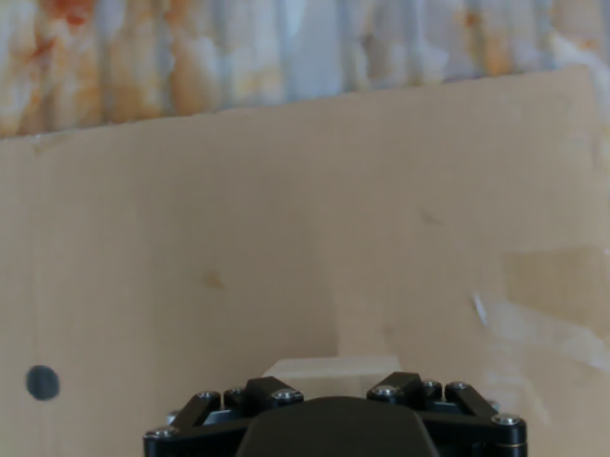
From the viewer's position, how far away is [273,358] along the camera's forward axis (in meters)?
0.35

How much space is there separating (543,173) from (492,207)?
0.04 m

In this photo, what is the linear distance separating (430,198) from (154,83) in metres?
0.19

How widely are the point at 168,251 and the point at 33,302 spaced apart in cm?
9.2

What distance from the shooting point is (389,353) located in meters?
0.34

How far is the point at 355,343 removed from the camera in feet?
1.12

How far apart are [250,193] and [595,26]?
0.23m

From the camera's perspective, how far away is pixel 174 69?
15.02 inches

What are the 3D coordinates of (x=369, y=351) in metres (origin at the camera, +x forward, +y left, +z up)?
(0.341, -0.038, -0.073)

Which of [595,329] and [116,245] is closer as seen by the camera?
[595,329]

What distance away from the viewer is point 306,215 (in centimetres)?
35.4

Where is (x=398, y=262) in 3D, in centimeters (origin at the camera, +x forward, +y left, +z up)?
(34.3, -5.6, -2.0)

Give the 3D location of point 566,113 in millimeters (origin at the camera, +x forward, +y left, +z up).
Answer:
(337, -156, 69)

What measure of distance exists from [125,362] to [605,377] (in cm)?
28.7

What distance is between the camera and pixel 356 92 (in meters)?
0.36

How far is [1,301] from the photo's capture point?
377 millimetres

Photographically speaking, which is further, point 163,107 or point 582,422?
point 163,107

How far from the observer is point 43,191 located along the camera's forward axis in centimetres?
38.0

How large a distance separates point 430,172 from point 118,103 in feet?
0.68

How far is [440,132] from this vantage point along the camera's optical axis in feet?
1.14

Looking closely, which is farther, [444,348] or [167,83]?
[167,83]
